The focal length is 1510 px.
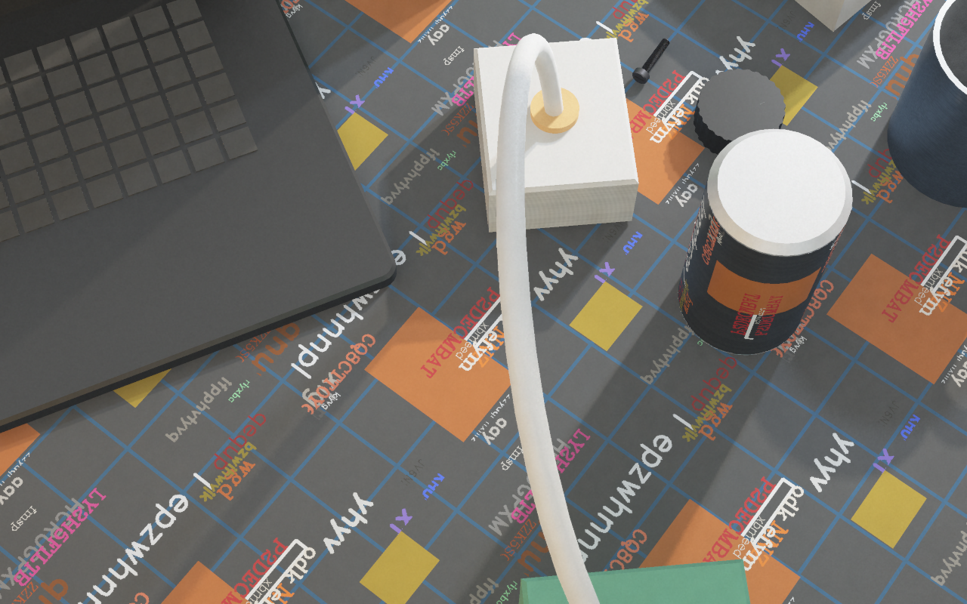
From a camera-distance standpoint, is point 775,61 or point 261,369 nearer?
point 261,369

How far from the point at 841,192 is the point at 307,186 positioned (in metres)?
0.286

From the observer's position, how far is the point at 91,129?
82.6 centimetres

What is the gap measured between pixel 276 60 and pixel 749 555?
372 mm

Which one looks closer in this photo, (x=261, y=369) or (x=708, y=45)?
(x=261, y=369)

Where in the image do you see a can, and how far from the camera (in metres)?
(762,239), 0.675 metres

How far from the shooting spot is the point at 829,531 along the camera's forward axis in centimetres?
74.4

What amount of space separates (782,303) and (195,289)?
0.299 metres

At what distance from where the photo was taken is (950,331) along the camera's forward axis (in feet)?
2.590

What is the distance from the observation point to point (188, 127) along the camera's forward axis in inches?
32.53

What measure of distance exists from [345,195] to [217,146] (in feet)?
0.251

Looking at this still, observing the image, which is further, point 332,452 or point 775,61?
point 775,61

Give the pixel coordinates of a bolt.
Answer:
(644,71)

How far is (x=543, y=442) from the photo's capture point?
1.601 ft

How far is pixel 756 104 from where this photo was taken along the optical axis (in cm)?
82.6

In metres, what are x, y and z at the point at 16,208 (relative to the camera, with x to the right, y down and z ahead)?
(-0.248, -0.050, 0.805)

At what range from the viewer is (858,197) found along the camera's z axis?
0.823 metres

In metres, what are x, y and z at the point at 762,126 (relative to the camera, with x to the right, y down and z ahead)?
(0.151, -0.095, 0.821)

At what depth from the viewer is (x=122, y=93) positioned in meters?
0.837
